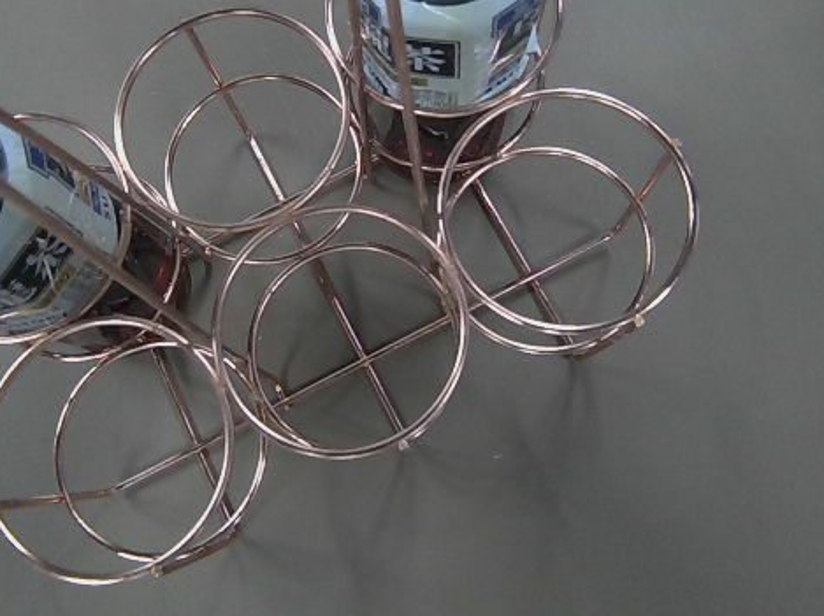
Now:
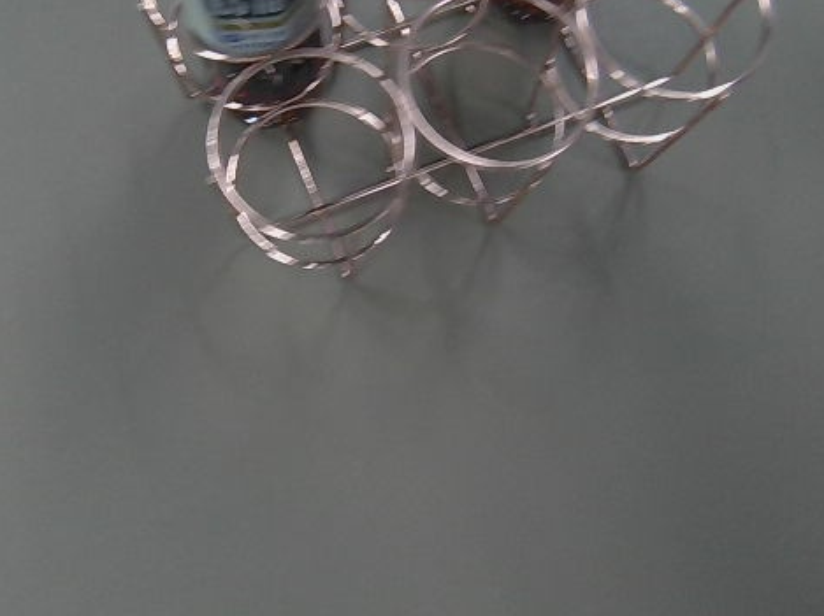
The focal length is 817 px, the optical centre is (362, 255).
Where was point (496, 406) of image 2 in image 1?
out of view
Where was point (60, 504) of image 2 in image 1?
out of view
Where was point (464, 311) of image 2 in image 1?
[379, 561]
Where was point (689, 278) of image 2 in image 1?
[658, 493]
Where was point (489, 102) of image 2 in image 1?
[392, 290]
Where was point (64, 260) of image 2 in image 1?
out of view
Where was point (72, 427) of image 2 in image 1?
out of view
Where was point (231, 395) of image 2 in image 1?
out of view
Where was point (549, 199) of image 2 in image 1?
[473, 405]
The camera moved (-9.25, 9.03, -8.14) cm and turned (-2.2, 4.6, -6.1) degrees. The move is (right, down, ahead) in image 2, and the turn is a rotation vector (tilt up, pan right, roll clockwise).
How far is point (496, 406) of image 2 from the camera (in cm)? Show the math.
In image 1: out of view, so can't triangulate
Depth ≈ 44.1 cm
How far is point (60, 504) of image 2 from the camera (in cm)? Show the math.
In image 1: out of view, so can't triangulate
Depth ≈ 42.5 cm
